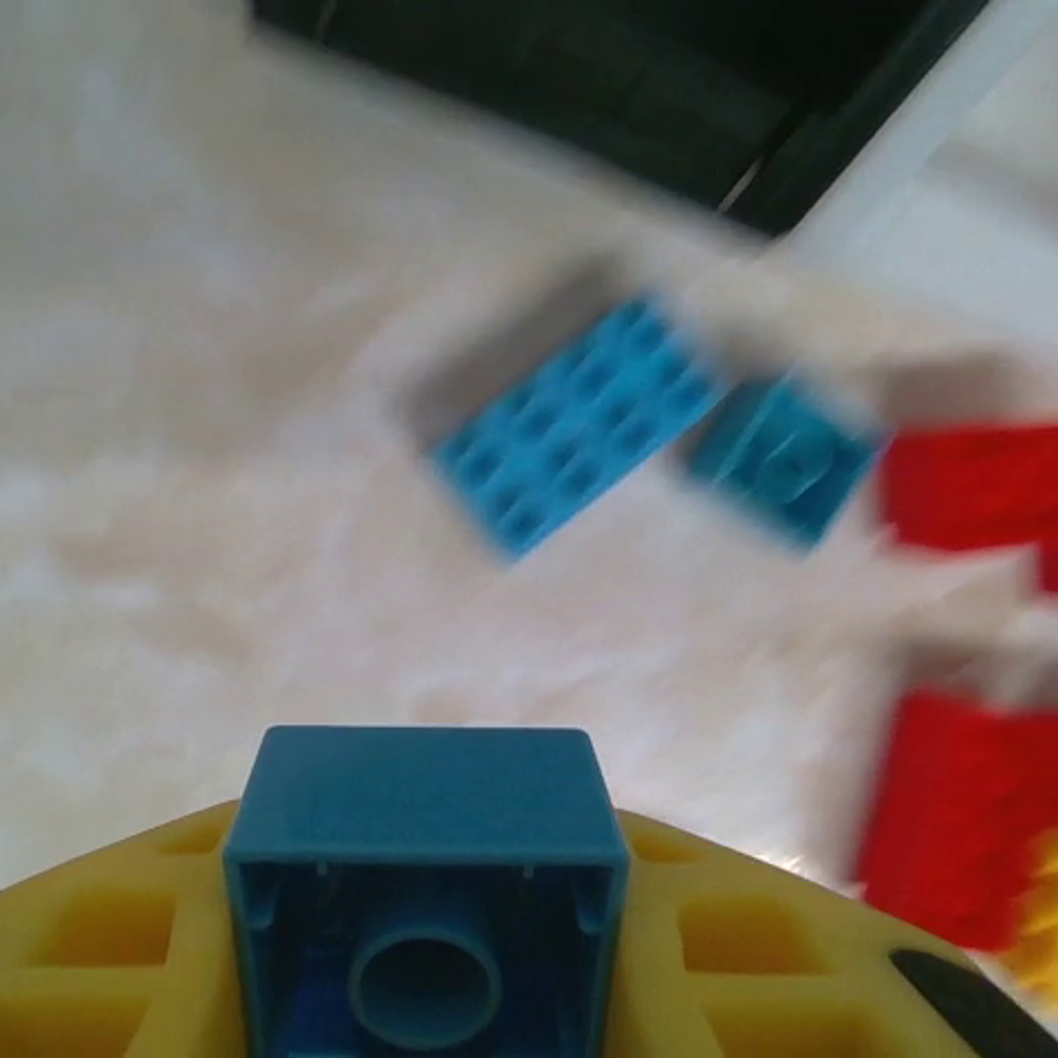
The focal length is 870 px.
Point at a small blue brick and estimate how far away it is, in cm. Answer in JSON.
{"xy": [622, 391], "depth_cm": 19.4}
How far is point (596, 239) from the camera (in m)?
0.210
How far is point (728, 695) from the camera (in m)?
0.230
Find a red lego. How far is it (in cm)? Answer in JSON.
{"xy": [966, 486], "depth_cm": 20.9}
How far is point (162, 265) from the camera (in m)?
0.196
